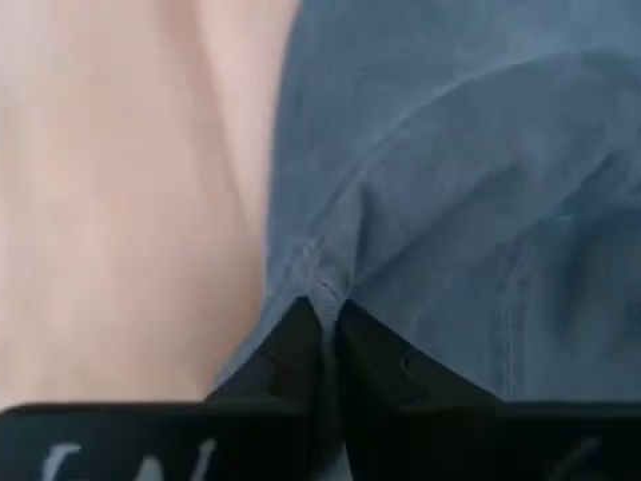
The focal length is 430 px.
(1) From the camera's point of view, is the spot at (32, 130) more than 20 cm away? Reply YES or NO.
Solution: NO
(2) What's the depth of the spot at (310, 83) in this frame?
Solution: 15.1 cm
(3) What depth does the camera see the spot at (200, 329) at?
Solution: 13.6 cm
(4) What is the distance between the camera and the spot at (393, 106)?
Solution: 15.5 cm
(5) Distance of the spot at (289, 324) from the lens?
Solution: 8.6 cm
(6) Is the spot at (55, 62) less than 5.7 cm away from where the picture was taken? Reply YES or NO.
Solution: NO
